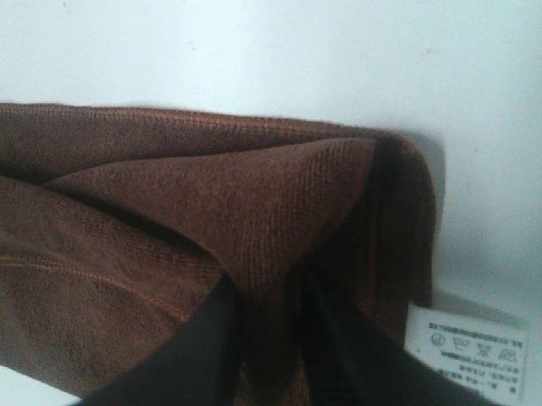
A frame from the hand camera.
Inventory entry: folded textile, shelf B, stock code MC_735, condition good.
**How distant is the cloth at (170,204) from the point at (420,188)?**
approx. 7.5 centimeters

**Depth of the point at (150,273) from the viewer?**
approx. 13.9 centimeters

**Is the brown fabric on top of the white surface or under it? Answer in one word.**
On

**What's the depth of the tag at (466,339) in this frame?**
approx. 13.3 centimeters

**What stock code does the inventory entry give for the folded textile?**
The stock code given is MC_735.

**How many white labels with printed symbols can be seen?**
Just one label.

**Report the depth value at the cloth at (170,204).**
approx. 13.2 centimeters

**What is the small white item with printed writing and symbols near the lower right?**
It is a care label.

